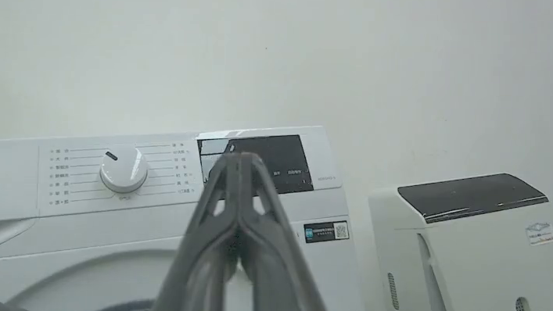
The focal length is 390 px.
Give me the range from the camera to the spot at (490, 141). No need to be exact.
About 1207 millimeters.
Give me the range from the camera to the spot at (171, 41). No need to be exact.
About 983 millimeters.
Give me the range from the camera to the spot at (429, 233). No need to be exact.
About 779 millimeters.
